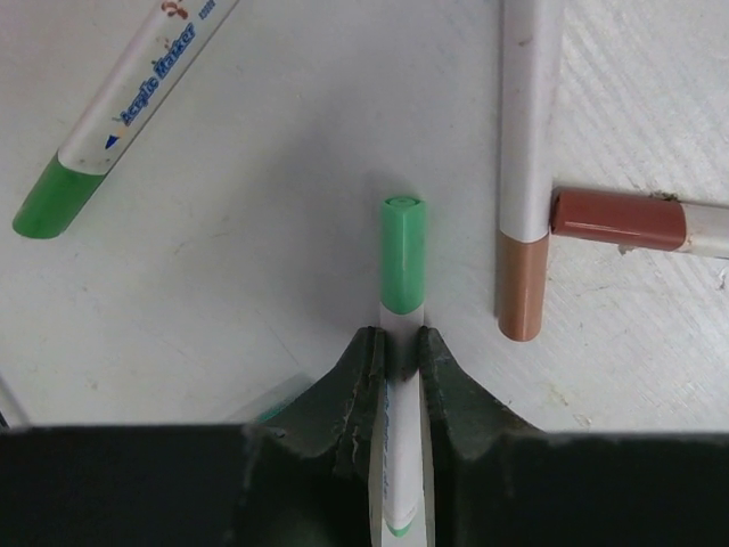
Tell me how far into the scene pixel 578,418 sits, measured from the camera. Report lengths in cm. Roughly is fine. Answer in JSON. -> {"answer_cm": 15}
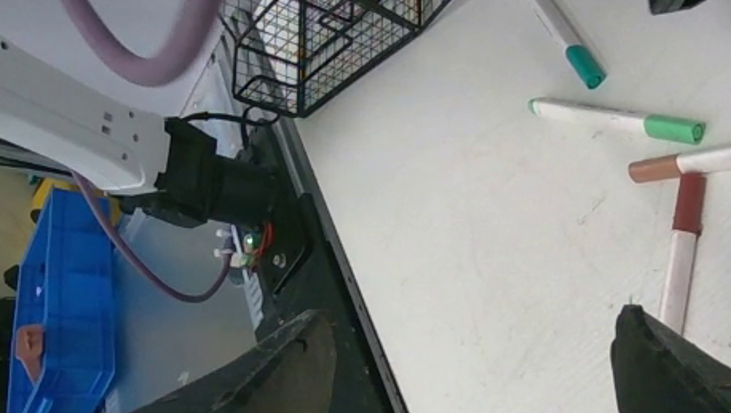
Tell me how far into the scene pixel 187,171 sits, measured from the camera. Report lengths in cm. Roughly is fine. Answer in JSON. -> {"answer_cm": 63}
